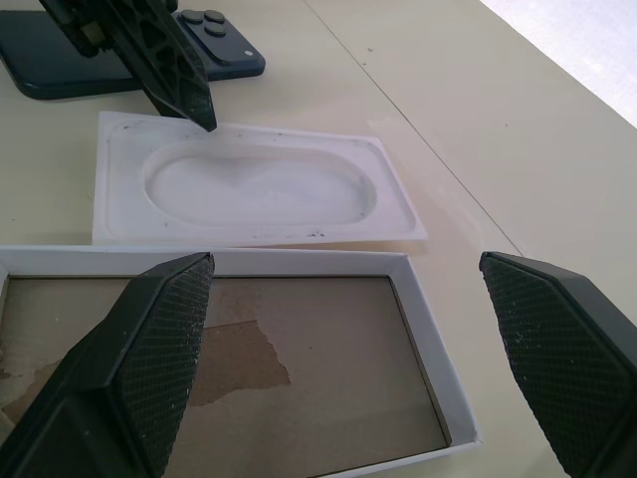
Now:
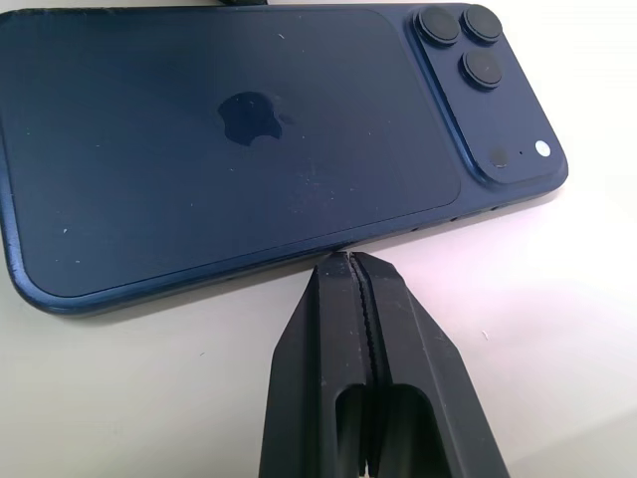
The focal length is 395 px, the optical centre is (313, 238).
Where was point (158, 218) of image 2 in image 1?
[56, 74]
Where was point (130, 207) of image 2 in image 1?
[44, 71]
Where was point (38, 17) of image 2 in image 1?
out of view
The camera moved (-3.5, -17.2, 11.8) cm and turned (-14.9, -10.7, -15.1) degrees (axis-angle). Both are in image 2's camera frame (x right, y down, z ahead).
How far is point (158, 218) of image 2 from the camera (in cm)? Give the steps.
Match in image 1: (56, 74)
Lens distortion: small
With the camera's turn undone = (56, 74) rotated by (14.9, 10.7, 15.1) degrees = (183, -101)
Parallax in y = -101 - 218 = -319 px
Pixels from centre = -101 - 238 = -339 px
Depth = (focal length · move down - pixels from centre · move ahead) / parallax = (395 · (-17.2) - (-339) · 11.8) / (-319) = (-6794 - (-4000.2)) / (-319) = -2793.8 / (-319) = 8.8 cm
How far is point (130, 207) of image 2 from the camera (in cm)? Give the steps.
Match in image 1: (44, 71)
Lens distortion: small
With the camera's turn undone = (44, 71) rotated by (14.9, 10.7, 15.1) degrees = (172, -106)
Parallax in y = -106 - 207 = -313 px
Pixels from centre = -106 - 238 = -344 px
Depth = (focal length · move down - pixels from centre · move ahead) / parallax = (395 · (-17.2) - (-344) · 11.8) / (-313) = (-6794 - (-4059.2)) / (-313) = -2734.8 / (-313) = 8.7 cm
